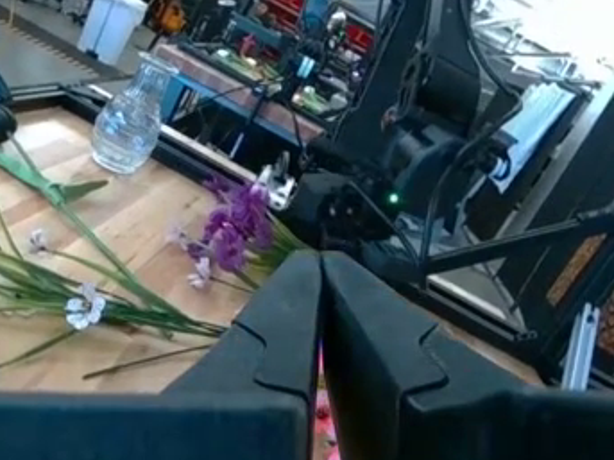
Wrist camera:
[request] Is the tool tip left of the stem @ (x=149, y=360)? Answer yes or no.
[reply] no
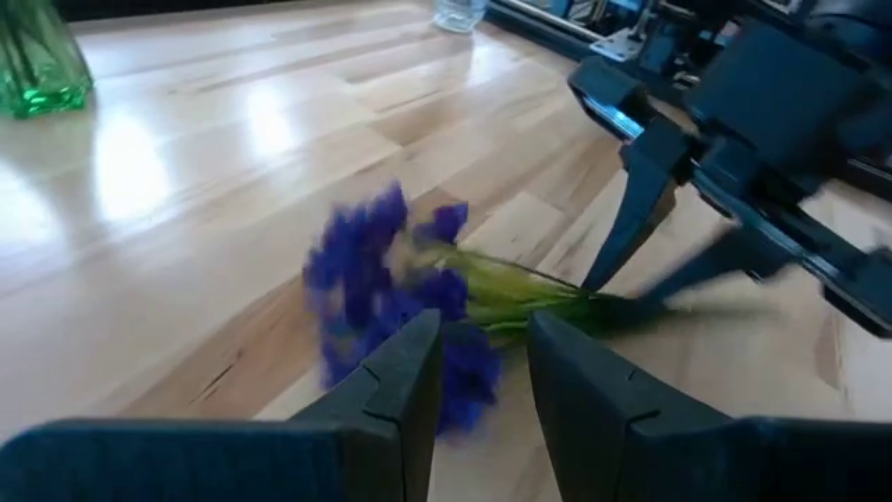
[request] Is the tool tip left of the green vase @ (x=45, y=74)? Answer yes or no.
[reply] no
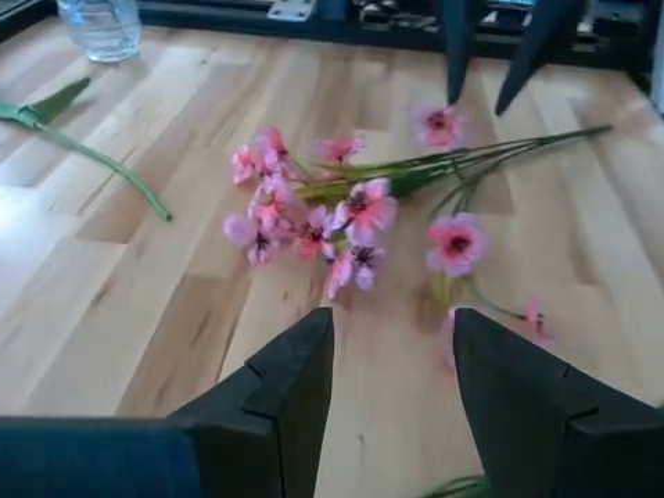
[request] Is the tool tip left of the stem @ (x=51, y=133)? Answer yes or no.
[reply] no
